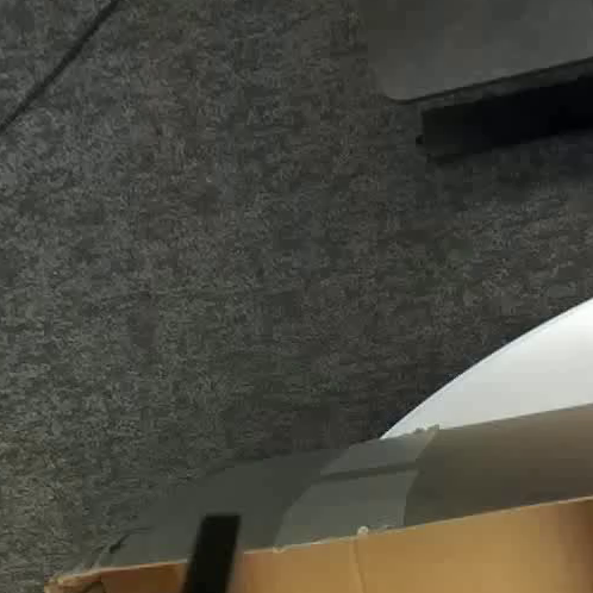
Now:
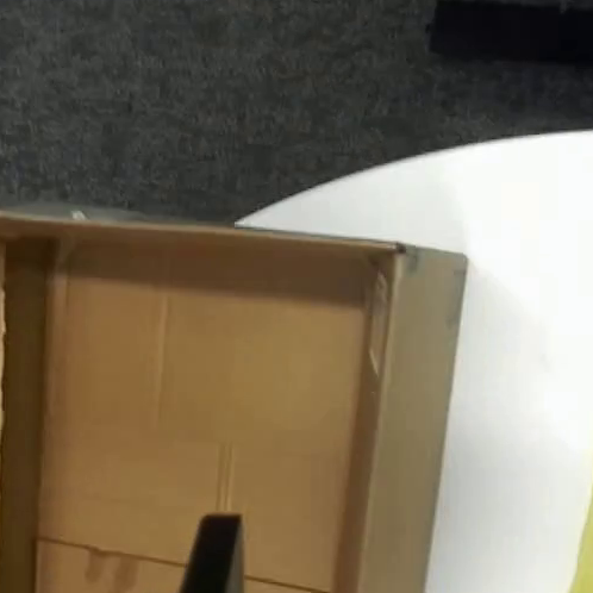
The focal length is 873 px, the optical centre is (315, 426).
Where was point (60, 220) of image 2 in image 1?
[343, 540]
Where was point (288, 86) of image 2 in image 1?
[296, 230]
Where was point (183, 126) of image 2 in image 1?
[206, 297]
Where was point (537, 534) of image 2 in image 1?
out of view
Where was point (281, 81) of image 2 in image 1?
[288, 228]
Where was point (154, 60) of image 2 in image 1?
[159, 244]
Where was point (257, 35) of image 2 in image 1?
[252, 192]
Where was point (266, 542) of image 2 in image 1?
out of view
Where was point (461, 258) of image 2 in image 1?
out of view
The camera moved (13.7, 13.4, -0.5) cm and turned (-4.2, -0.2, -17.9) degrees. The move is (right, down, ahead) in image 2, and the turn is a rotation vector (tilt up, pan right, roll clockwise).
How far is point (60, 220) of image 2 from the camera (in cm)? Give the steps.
Same point in image 1: (343, 540)
Lens distortion: small
Without the rotation = (343, 540) rotated by (4.2, 0.2, 17.9) degrees = (320, 480)
Parallax in x = 320 - 60 = 260 px
Pixels from centre = 320 - 315 = 5 px
Depth = (focal length * move right - pixels from centre * move ahead) / parallax = (873 * 13.7 - 5 * (-0.5)) / 260 = (11960.1 - (-2.5)) / 260 = 11962.6 / 260 = 46.0 cm
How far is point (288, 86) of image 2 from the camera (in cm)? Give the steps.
Same point in image 1: (296, 230)
Lens distortion: small
Without the rotation = (296, 230) rotated by (4.2, 0.2, 17.9) degrees = (371, 167)
Parallax in x = 371 - 288 = 83 px
Pixels from centre = 371 - 315 = 56 px
Depth = (focal length * move right - pixels from centre * move ahead) / parallax = (873 * 13.7 - 56 * (-0.5)) / 83 = (11960.1 - (-28)) / 83 = 11988.1 / 83 = 144.4 cm
